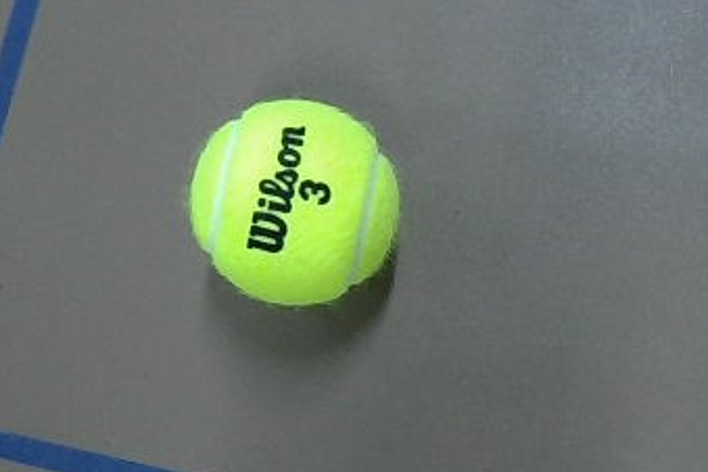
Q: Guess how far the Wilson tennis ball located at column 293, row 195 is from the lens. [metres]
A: 0.30 m
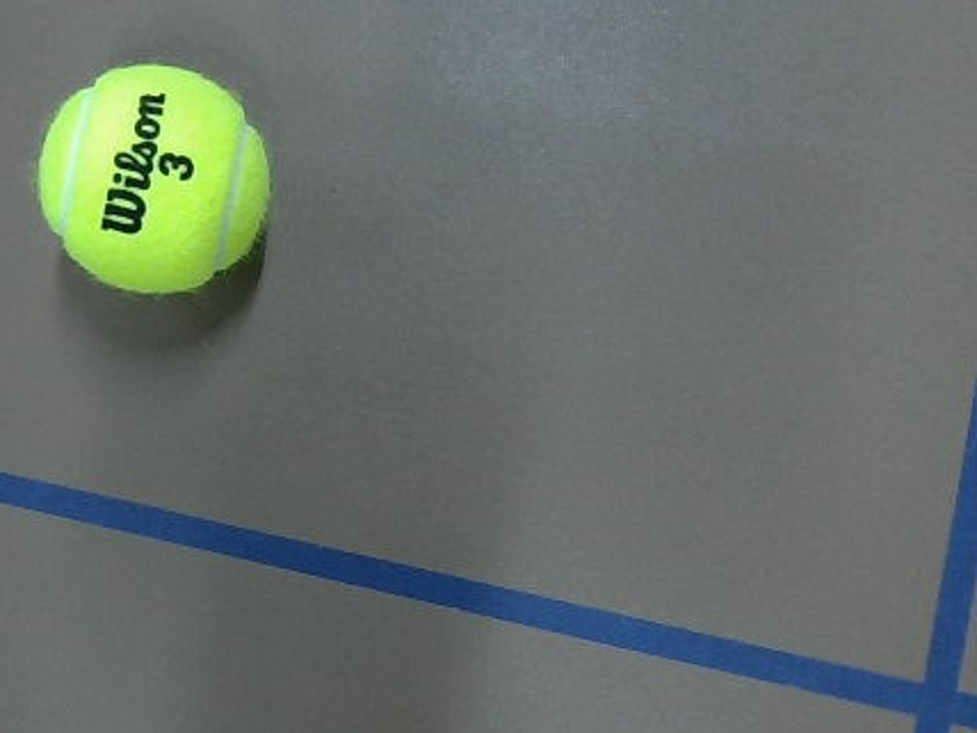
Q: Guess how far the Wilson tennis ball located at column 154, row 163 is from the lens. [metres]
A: 0.29 m
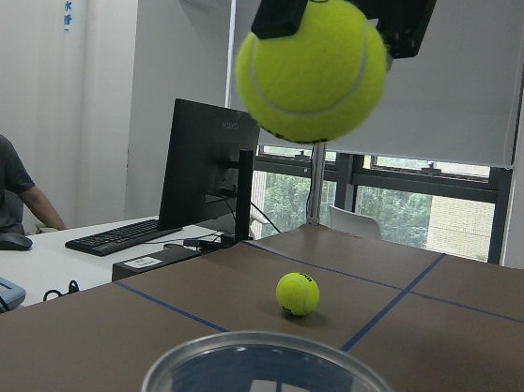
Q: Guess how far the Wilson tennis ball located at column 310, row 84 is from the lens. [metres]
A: 0.19 m
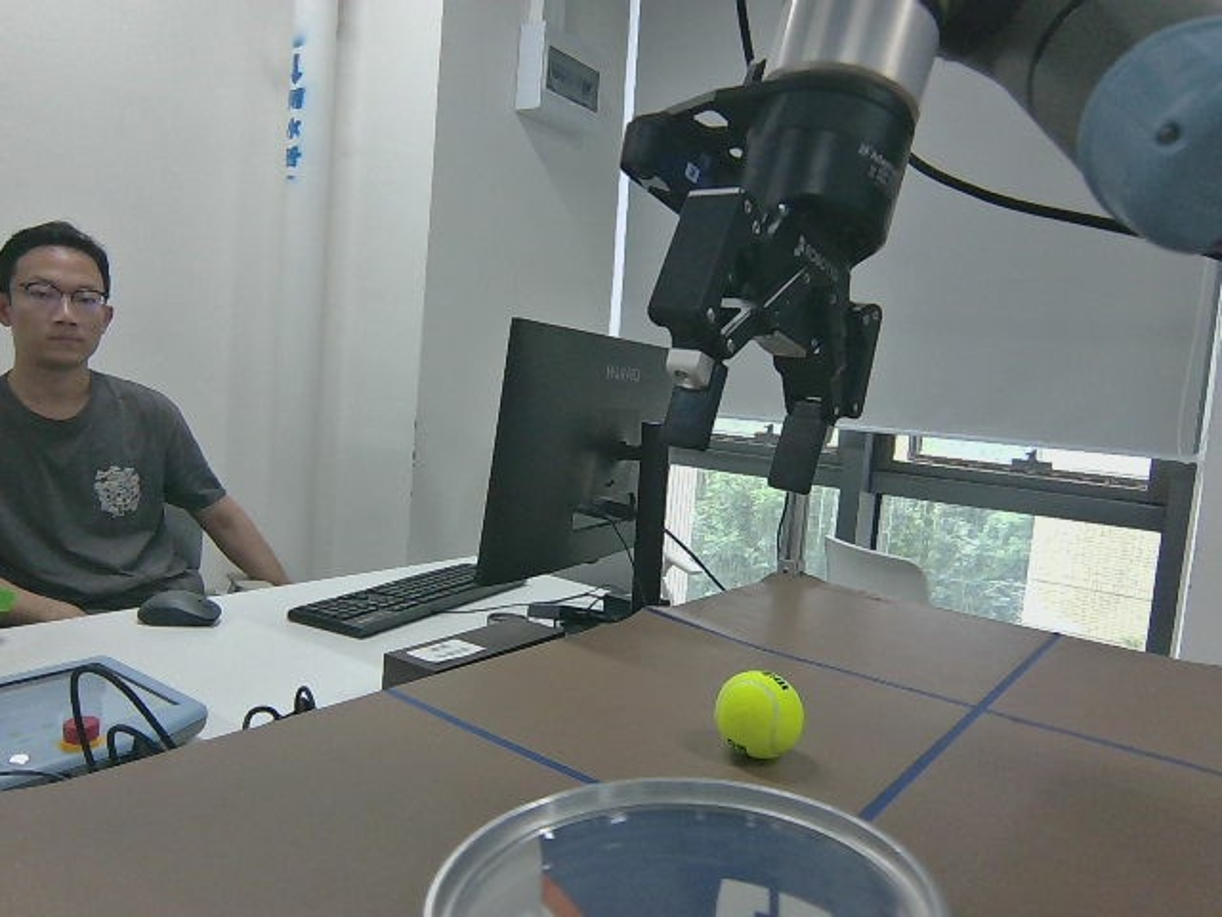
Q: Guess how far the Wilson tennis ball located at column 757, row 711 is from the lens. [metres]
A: 0.68 m
